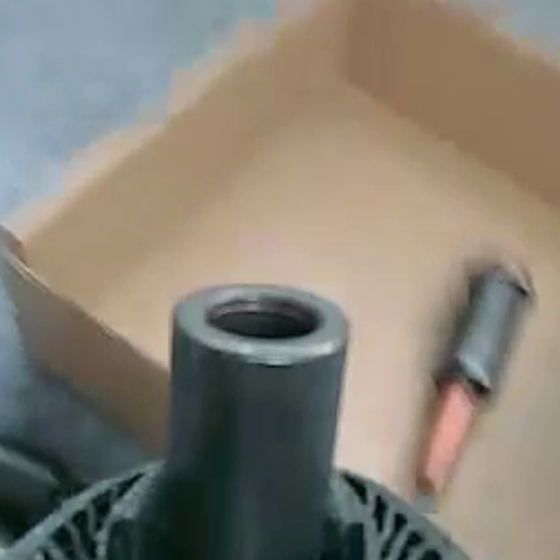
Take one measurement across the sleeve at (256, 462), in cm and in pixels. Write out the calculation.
Physical size ≈ 1.9 cm
Edges: (166, 450), (331, 472)
Size in pixels = √((331 − 166)² + (472 − 450)²) = 166 px
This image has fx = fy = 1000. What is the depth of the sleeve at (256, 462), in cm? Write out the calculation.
Distance = focal length × physical size / size in pixels = 1000 × 1.9 / 166 = 11.4 cm
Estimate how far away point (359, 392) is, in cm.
28.0
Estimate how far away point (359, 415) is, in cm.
27.6
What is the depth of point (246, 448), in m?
0.105
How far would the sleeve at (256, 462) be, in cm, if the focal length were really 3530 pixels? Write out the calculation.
Distance = focal length × physical size / size in pixels = 3530 × 1.9 / 166 = 40.4 cm
